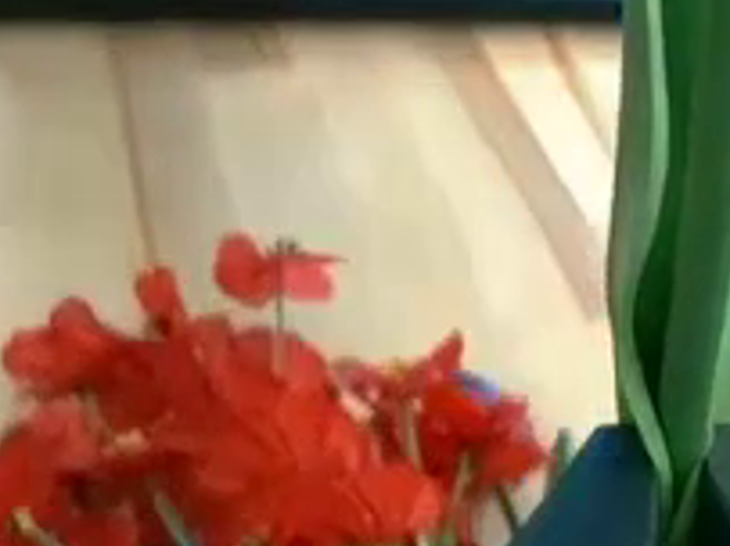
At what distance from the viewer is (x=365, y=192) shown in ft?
1.482

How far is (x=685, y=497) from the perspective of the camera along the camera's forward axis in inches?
3.70

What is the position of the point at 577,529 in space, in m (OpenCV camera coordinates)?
(0.015, 0.018, 0.080)

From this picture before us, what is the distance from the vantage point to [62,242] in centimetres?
41.2

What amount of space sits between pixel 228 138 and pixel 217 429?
8.26 inches

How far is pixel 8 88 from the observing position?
474 mm

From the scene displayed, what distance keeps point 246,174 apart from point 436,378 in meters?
0.145

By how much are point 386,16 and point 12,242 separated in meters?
0.215

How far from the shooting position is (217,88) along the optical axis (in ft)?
1.615

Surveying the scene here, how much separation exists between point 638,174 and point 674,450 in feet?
0.090

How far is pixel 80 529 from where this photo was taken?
0.278 metres

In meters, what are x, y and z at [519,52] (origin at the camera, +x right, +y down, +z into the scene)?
(0.074, -0.103, 0.546)

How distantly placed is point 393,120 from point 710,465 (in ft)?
1.335

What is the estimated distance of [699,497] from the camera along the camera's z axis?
0.092 m

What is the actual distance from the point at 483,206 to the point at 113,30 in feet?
0.580

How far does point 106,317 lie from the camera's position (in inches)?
15.22

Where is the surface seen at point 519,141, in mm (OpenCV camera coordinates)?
(66, -55, 491)

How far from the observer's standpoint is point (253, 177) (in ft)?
1.473
